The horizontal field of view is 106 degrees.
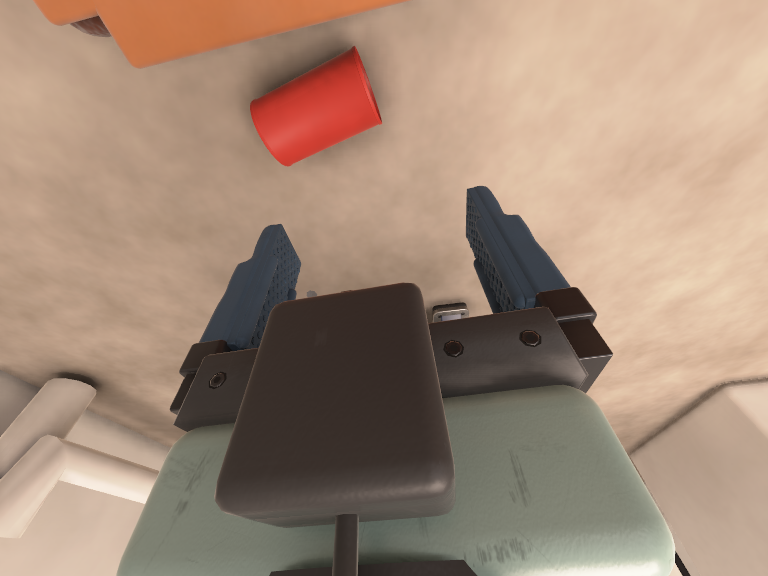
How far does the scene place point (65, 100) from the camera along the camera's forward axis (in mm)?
324

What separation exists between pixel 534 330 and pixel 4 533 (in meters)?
0.908

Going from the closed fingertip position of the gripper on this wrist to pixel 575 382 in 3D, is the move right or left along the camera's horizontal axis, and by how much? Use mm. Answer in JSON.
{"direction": "right", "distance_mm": 45}

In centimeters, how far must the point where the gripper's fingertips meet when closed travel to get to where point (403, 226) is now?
31.4

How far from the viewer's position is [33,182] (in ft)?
1.260

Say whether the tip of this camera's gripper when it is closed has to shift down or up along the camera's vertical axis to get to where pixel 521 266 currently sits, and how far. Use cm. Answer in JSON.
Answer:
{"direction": "down", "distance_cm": 2.5}

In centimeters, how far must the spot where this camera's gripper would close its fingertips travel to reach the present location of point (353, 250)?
33.8

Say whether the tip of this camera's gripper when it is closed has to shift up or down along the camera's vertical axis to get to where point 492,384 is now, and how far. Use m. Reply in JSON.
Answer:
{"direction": "down", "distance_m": 0.052}

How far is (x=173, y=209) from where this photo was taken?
42.0 centimetres

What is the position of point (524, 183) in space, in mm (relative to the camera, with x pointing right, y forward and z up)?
(205, 420, 152)

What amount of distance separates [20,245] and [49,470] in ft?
1.439

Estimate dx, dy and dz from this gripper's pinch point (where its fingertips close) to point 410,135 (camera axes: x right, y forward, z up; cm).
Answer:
(3.8, 21.2, 16.3)

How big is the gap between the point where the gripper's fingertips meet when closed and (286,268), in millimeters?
51

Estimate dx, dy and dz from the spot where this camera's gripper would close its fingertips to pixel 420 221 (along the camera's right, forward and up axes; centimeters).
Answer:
(6.2, 30.0, 7.3)

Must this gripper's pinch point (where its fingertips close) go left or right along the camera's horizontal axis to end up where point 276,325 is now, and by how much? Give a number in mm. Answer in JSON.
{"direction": "left", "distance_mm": 16}

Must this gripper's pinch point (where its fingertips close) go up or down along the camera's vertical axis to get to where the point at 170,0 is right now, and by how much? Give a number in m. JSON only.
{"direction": "up", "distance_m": 0.184}

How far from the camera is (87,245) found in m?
0.455

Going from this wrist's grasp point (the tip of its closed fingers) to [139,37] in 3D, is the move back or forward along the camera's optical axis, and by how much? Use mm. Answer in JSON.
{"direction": "forward", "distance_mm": 74}

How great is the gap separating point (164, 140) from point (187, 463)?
1.428ft

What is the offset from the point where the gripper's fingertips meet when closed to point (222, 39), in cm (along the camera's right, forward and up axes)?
(-12.6, 7.8, 16.9)
